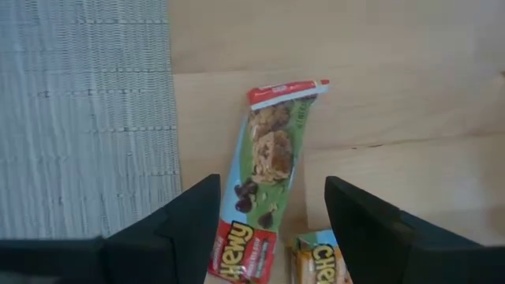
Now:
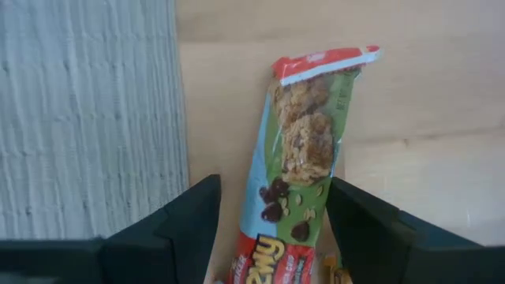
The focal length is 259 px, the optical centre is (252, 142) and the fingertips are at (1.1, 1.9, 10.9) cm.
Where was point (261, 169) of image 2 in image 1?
[236, 171]
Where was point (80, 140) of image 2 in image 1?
[98, 147]
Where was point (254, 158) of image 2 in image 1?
[233, 162]
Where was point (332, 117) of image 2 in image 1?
[292, 133]
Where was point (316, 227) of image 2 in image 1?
[278, 217]
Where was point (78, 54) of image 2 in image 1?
[98, 84]
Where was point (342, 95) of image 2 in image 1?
[300, 117]
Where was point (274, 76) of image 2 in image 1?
[248, 101]
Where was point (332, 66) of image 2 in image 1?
[291, 96]
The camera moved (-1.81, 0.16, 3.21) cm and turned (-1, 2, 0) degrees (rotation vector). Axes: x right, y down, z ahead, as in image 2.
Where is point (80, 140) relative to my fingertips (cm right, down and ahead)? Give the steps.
In image 1: (98, 147)
Lens distortion: small
Without the rotation = (98, 147) rotated by (1, -2, 0) degrees = (86, 143)
Parallax in x = 86 − 80 = 6 px, too small to triangulate
Depth by eye ≈ 10.6 cm
Right of the camera = (x − centre x) × depth ÷ focal length = (80 − 252) × 10.6 ÷ 259 = -7.0 cm
Down from the camera = (y − centre y) × depth ÷ focal length = (140 − 142) × 10.6 ÷ 259 = -0.1 cm
Offset = (right, down, depth) − fingertips = (-7.0, -0.1, 10.6) − (1.1, 1.9, 10.9) = (-8.1, -2.0, -0.3) cm
Would closing now pinch that exact spot? no
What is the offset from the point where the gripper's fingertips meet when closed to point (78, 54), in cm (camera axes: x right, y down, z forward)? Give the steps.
In image 1: (98, 84)
Lens distortion: small
Without the rotation = (98, 84) rotated by (1, -2, 0) degrees = (85, 78)
Parallax in y = 78 − 54 = 24 px
Pixels from centre = 78 − 142 = -64 px
Depth = (focal length × move down − pixels from centre × move ahead) ÷ parallax = (259 × 0.16 − (-64) × 3.21) ÷ 24 = (41.44 − (-205.44)) ÷ 24 = 246.88 ÷ 24 = 10.3 cm
Right of the camera ≈ -7.1 cm
Down from the camera ≈ -3.5 cm
Offset = (right, down, depth) − fingertips = (-7.1, -3.5, 10.3) − (1.1, 1.9, 10.9) = (-8.2, -5.4, -0.6) cm
Would closing now pinch that exact spot? no
